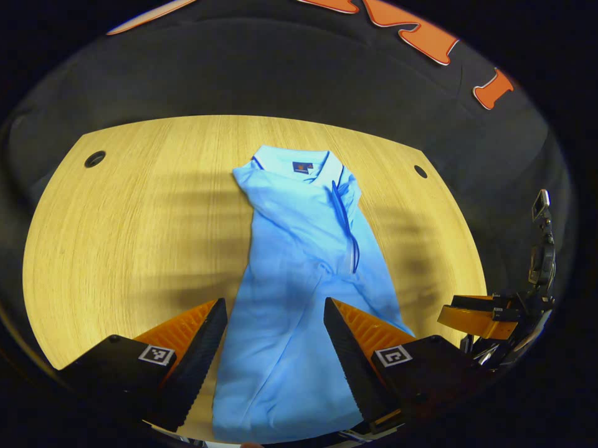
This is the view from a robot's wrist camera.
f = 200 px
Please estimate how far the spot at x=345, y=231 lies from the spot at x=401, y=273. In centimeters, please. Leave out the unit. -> 13.9
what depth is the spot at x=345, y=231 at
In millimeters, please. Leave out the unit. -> 304
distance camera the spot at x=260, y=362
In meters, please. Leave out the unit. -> 0.180
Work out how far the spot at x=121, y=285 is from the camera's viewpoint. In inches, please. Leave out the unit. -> 6.9
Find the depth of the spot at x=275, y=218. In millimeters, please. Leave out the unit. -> 284
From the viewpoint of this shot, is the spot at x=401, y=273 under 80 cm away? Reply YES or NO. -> YES
